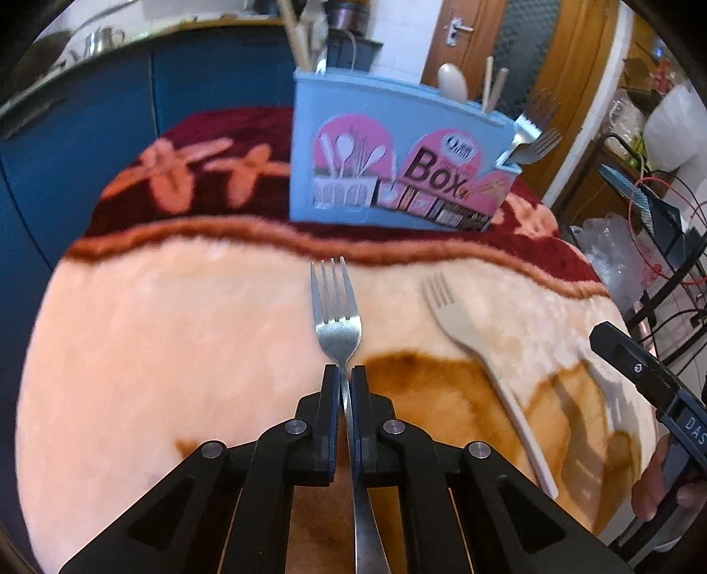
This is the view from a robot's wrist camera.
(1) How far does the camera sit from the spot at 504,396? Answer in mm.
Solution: 129 millimetres.
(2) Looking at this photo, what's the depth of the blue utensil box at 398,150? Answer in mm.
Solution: 155 millimetres.
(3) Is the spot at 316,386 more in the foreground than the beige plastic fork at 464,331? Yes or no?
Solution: Yes.
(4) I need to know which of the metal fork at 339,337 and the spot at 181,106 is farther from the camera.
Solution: The spot at 181,106.
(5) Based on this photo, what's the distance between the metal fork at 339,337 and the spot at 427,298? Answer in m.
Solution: 0.065 metres.
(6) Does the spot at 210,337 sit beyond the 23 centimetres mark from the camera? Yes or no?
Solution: No.
